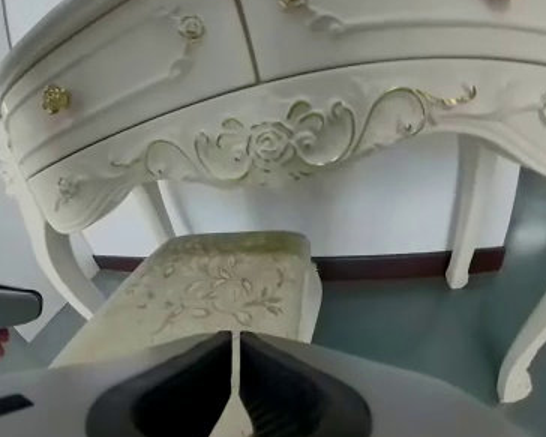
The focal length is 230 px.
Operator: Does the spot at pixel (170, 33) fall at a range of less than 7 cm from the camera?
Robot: Nope
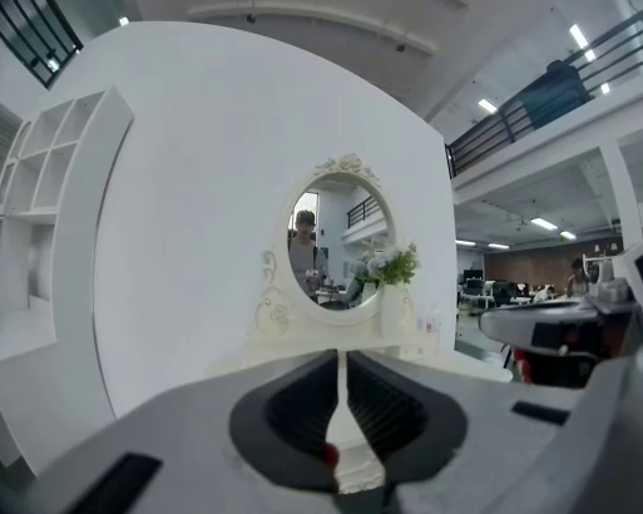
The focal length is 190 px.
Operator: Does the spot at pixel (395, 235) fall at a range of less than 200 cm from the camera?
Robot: Yep
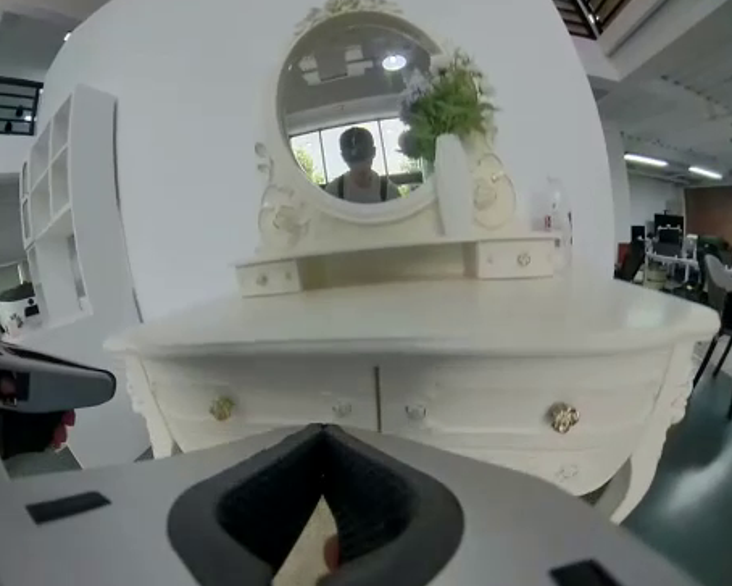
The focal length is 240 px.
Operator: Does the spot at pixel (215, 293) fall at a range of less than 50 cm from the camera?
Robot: Nope
